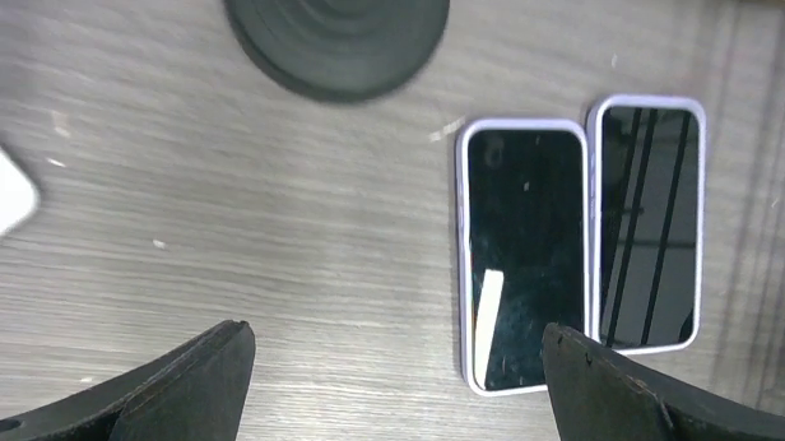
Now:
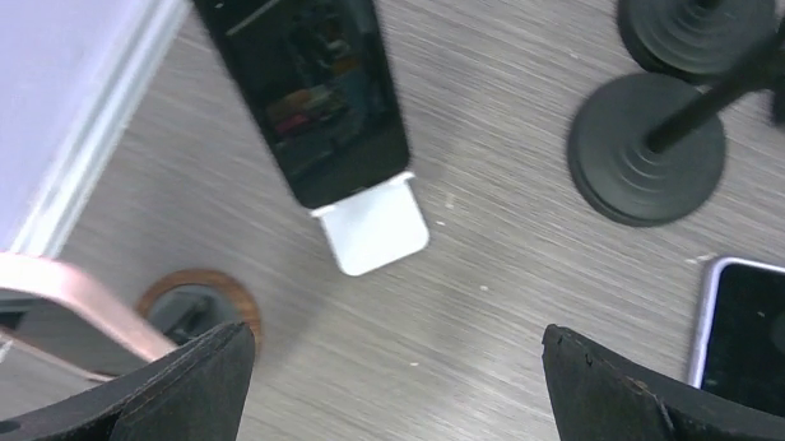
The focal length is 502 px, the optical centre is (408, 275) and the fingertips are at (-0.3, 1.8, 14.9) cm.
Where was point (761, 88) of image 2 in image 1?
out of view
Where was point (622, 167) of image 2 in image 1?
[305, 21]
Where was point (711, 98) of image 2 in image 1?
out of view
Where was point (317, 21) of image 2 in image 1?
out of view
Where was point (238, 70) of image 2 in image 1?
out of view
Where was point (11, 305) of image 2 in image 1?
out of view
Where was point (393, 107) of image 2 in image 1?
out of view
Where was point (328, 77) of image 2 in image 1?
out of view
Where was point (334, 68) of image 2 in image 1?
out of view
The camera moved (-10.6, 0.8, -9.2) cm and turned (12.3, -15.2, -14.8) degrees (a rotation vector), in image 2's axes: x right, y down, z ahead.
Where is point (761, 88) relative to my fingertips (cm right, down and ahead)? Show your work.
Same point in image 1: out of view, so can't triangulate
Depth by eye ≈ 23.2 cm
Right of the camera ≈ 16.5 cm
Down from the camera ≈ -8.8 cm
Offset = (right, down, depth) − fingertips = (16.5, -8.8, 23.2) − (-0.3, 1.8, 14.9) = (16.8, -10.6, 8.3) cm
Between the fingers? no
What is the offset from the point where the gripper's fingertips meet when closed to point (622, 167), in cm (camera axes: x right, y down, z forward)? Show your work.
Same point in image 1: (305, 21)
Lens distortion: small
Without the rotation = (305, 21) rotated by (-12.3, 15.2, 14.8) degrees = (491, 145)
Disparity in x = 491 − 622 = -131 px
Pixels from centre = 491 − 408 = 83 px
Depth = (focal length × move right − pixels from centre × move ahead) ÷ disparity = (502 × (-10.6) − 83 × (-9.2)) ÷ (-131) = (-5321.2 − (-763.6)) ÷ (-131) = -4557.6 ÷ (-131) = 34.8 cm
Right of the camera = (x − centre x) × depth ÷ focal length = (622 − 408) × 34.8 ÷ 502 = 14.8 cm
Down from the camera = (y − centre y) × depth ÷ focal length = (167 − 275) × 34.8 ÷ 502 = -7.5 cm
Offset = (right, down, depth) − fingertips = (14.8, -7.5, 34.8) − (-0.3, 1.8, 14.9) = (15.1, -9.3, 19.9) cm
Between the fingers? no
